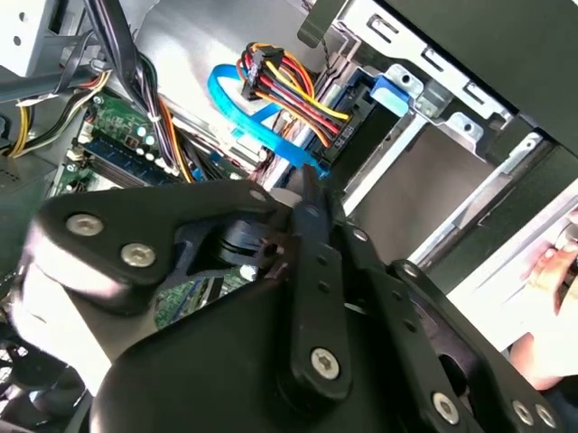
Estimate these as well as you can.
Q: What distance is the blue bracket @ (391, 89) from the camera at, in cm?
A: Approx. 15.2 centimeters
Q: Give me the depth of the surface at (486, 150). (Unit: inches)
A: Approx. 6.1 inches
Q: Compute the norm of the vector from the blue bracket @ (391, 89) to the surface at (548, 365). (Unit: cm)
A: Approx. 42.6 centimeters
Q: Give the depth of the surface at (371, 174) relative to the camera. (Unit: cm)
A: Approx. 17.1 centimeters
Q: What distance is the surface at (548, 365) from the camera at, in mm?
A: Approx. 406 millimeters
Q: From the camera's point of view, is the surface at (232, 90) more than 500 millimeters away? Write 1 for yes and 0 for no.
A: 0
